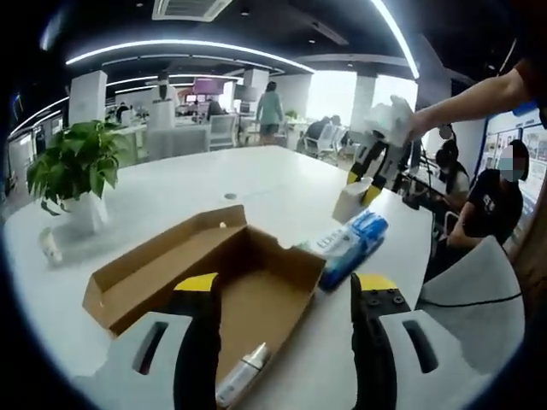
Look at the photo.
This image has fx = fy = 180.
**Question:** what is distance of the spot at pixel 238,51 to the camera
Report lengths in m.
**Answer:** 3.654 m.

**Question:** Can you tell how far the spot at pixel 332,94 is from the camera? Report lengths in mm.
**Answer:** 4691 mm.

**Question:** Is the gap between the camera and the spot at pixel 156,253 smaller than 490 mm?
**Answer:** Yes.

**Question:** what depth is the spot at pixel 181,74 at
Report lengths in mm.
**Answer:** 4459 mm.

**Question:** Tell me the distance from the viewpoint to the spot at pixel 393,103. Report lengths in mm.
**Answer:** 209 mm.

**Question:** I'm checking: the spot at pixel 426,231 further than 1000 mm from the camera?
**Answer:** No.

